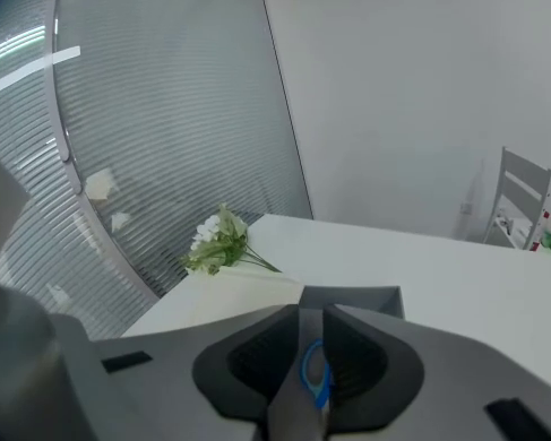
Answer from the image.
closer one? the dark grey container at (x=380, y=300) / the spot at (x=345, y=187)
the dark grey container at (x=380, y=300)

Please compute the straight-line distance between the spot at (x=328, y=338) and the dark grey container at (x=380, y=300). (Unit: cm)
12.0 cm

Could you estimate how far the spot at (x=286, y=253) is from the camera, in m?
0.363 m

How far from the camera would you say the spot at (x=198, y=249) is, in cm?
34.7 cm

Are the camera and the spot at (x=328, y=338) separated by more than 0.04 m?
yes

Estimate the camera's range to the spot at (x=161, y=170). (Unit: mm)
575 mm

